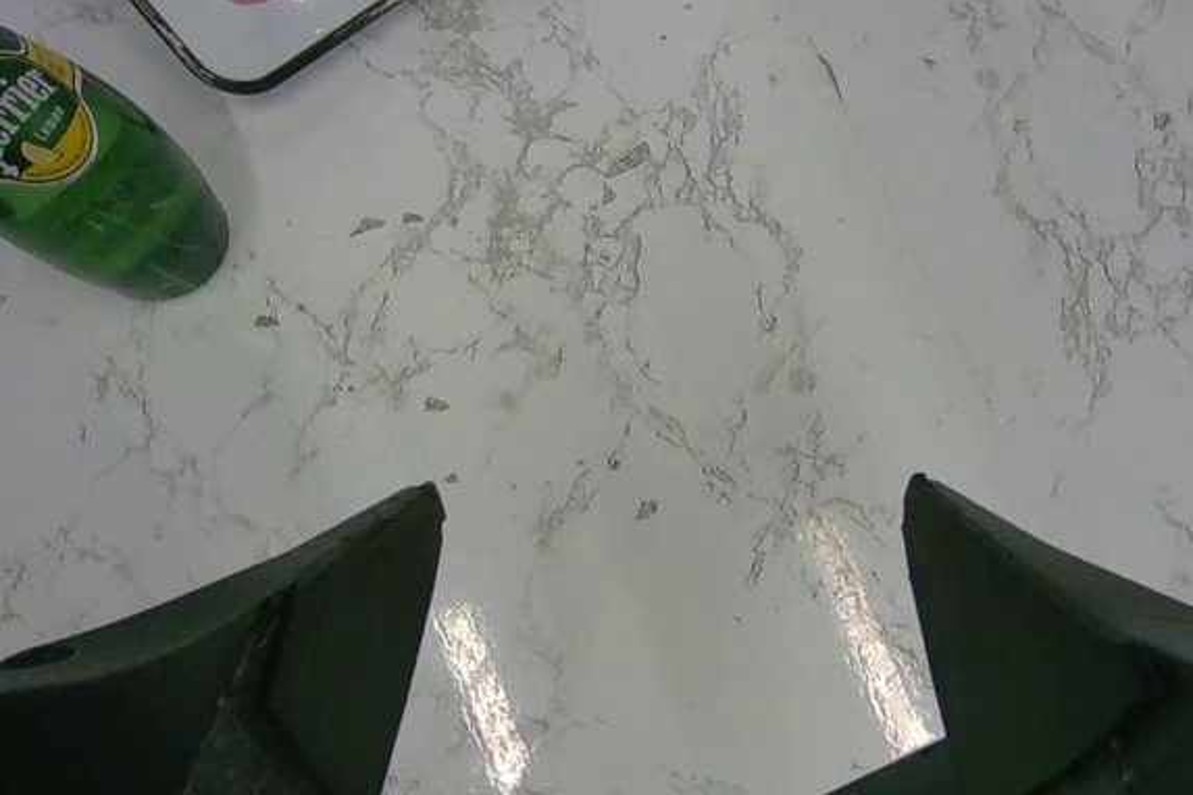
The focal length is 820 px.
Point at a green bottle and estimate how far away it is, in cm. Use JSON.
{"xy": [105, 198], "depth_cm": 28.3}
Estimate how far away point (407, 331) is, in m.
0.367
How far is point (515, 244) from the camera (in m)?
0.380
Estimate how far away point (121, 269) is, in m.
0.315
